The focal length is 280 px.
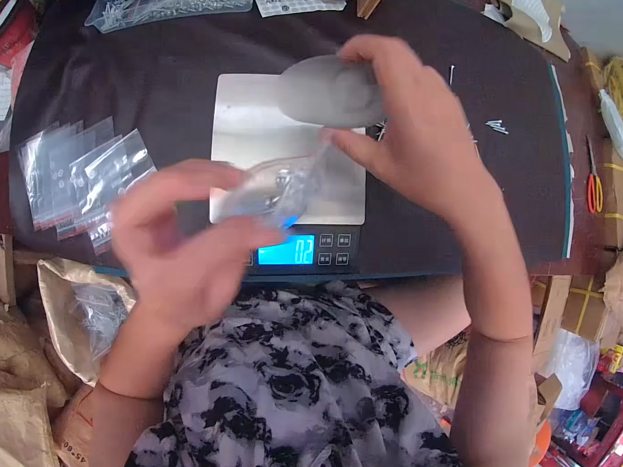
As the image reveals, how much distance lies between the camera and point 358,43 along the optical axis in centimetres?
14.4

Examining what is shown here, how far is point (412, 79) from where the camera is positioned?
0.133m

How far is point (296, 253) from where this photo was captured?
30.4cm

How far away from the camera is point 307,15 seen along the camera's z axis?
285 mm

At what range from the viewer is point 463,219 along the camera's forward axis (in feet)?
0.538

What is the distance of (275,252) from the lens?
30.1 cm

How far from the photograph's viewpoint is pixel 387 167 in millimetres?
170

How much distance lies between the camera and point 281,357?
0.289 metres

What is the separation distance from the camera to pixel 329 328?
33.5 centimetres
